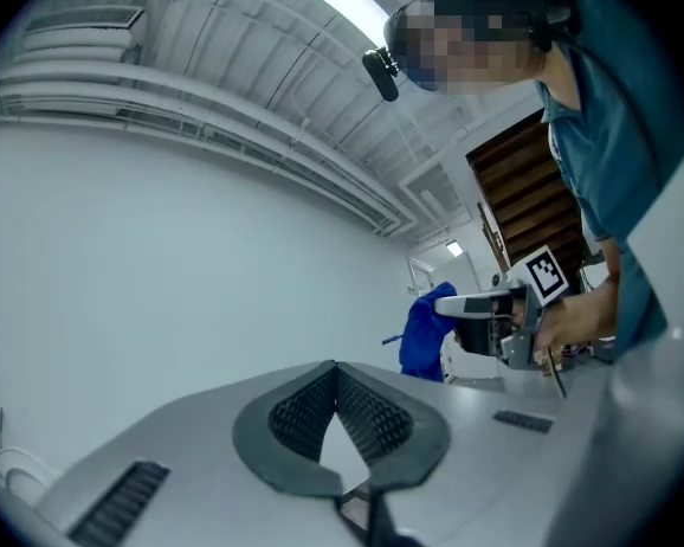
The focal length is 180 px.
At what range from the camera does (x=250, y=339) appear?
2.912 ft

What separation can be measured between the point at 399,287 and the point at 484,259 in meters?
3.61

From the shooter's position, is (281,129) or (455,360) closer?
(281,129)

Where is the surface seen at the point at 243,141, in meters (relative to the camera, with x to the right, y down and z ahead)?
(-0.763, -1.042, 1.098)

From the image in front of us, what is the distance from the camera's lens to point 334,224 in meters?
1.80

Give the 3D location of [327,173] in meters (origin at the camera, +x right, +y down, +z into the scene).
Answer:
(-0.123, -0.869, 1.427)

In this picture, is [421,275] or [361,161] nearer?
[361,161]

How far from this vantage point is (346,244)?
1802 millimetres

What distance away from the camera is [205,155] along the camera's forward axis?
1.05m

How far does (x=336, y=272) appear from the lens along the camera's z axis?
1.55 m

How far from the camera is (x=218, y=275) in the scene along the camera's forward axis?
891 mm

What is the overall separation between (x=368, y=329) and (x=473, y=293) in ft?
6.74

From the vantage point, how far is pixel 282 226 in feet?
4.38

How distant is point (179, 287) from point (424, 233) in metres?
3.30

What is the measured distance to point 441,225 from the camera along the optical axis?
2479 millimetres

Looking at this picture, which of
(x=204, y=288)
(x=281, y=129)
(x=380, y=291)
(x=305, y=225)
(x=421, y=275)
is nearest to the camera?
(x=204, y=288)

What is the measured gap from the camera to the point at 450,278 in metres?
2.89

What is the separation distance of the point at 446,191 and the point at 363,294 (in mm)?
1921

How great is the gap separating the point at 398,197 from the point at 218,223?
2146 mm

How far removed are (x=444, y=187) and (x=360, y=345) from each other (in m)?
2.29

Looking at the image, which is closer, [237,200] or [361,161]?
[237,200]

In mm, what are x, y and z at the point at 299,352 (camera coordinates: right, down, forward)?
(-262, 497, 1050)

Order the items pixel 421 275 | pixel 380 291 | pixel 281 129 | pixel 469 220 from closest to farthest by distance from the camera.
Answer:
pixel 281 129
pixel 380 291
pixel 469 220
pixel 421 275
